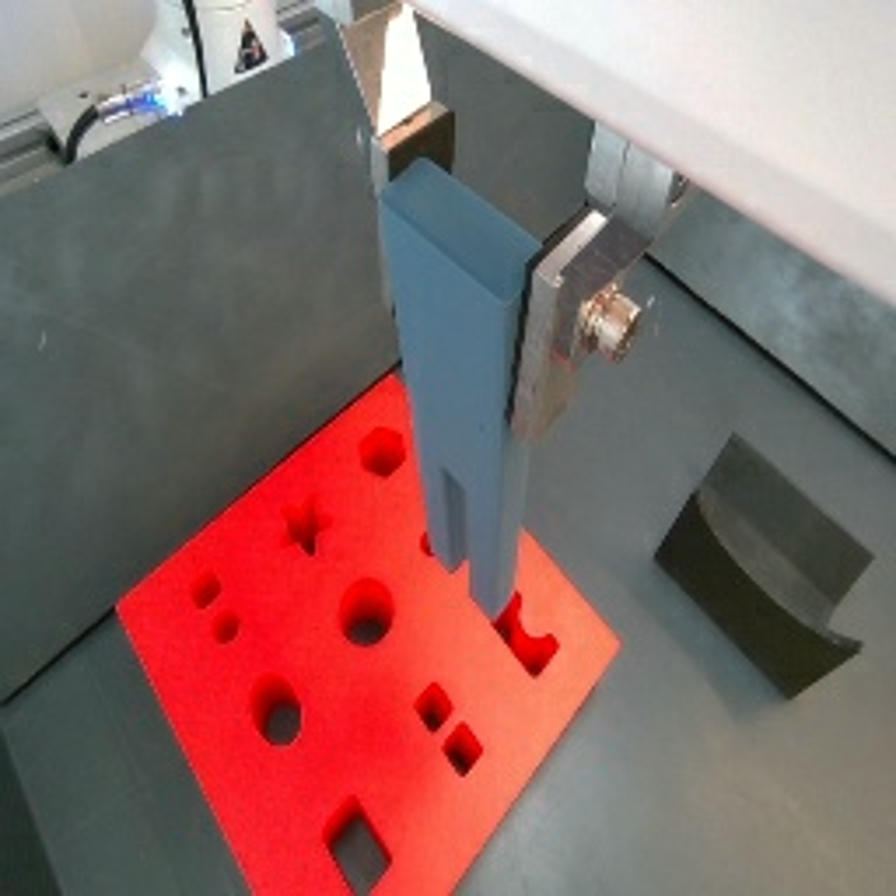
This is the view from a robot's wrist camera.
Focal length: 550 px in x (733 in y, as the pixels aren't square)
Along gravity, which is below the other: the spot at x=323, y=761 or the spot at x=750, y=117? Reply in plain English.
It's the spot at x=323, y=761.

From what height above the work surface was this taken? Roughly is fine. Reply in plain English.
It's 38 cm up.

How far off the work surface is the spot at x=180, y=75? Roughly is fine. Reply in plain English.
Its height is 8 cm.

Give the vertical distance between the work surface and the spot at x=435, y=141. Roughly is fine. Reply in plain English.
It's 31 cm up.

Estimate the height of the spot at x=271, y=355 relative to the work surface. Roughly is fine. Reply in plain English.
Its height is 5 cm.

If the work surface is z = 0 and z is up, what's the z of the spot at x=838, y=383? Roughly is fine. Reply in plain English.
It's 2 cm up.

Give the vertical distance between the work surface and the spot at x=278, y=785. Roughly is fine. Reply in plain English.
Its height is 5 cm.

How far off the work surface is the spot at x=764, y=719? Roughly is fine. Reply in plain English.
It's 0 cm up.

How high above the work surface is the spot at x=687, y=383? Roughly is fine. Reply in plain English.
It's 0 cm up.

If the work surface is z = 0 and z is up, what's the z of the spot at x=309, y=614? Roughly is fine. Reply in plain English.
It's 5 cm up.

